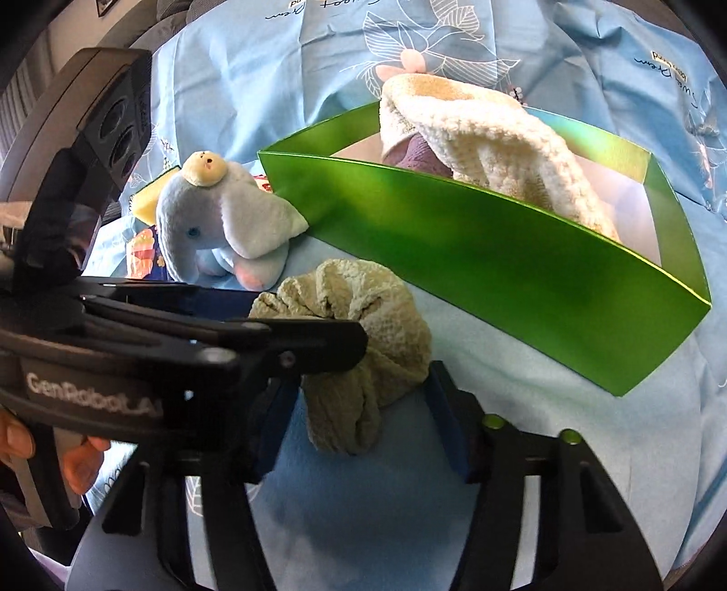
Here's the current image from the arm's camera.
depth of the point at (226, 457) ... 2 inches
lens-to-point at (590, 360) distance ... 4 inches
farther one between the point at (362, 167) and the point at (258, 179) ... the point at (258, 179)
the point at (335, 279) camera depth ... 5 inches
